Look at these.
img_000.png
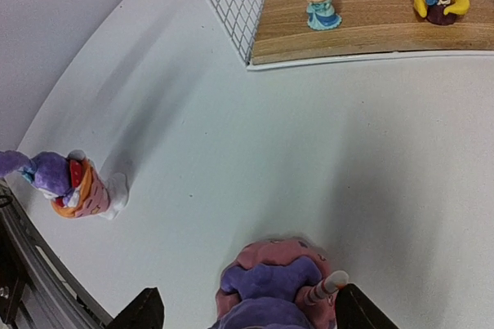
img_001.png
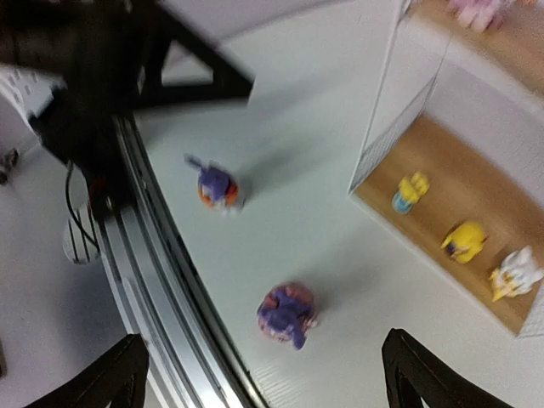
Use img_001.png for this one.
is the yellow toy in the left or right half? right
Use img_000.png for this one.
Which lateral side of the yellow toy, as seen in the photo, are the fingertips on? left
